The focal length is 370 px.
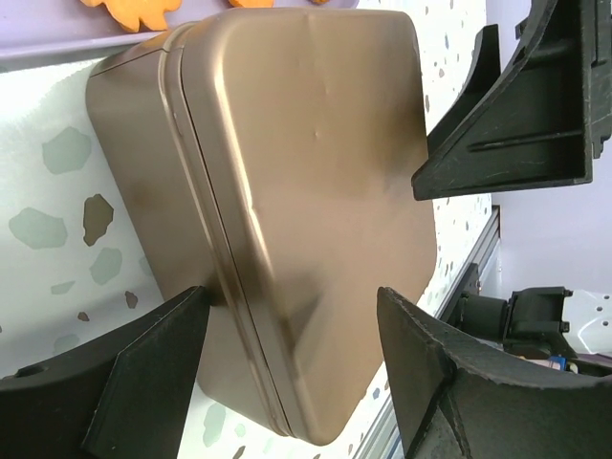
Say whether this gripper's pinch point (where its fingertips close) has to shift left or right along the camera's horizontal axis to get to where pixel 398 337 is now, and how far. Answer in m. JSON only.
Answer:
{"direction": "right", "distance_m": 0.035}

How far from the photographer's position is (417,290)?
25.2 centimetres

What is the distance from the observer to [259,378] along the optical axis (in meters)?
0.155

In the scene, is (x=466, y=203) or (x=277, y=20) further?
(x=466, y=203)

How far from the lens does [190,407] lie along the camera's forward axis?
19.3cm

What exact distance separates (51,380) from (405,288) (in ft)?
0.657

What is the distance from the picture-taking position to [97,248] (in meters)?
0.150

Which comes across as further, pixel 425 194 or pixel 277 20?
pixel 425 194

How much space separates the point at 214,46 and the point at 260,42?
18 mm

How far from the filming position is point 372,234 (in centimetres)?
19.1

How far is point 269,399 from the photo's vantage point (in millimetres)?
159

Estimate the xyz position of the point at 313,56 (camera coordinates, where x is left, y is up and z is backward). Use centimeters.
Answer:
(0.0, 6.7, -14.2)

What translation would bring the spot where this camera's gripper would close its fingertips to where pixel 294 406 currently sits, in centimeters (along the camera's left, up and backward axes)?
(-0.1, -4.8, -0.7)

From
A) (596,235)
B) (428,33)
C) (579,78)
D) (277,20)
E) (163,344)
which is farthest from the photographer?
(596,235)

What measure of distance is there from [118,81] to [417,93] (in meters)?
0.173

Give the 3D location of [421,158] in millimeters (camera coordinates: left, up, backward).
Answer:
(-71, 49, -244)

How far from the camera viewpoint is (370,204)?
0.614ft

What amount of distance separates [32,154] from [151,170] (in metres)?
0.041

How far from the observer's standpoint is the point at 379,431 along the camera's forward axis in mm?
375

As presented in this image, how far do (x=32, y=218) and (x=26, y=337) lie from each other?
0.043 metres

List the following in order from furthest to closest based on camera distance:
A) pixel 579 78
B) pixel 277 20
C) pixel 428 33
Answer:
pixel 428 33 > pixel 579 78 > pixel 277 20

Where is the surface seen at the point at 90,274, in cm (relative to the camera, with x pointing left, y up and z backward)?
(9.0, -1.7, -14.9)

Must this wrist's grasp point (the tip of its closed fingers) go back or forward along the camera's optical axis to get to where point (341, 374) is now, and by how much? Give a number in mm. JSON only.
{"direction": "forward", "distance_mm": 23}

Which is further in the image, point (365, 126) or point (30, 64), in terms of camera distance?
point (365, 126)

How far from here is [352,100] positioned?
16.7 centimetres

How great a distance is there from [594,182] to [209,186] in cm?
74.2

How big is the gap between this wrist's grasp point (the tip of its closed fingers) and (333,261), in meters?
0.025
